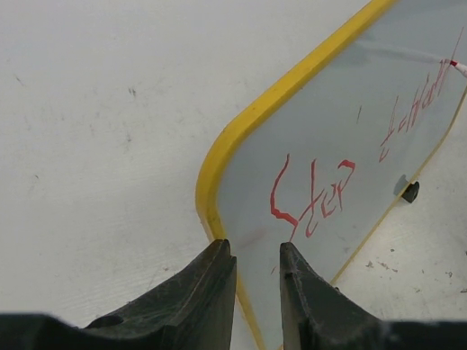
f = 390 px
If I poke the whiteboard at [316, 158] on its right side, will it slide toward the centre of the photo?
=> yes
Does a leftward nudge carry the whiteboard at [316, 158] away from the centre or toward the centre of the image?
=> toward the centre
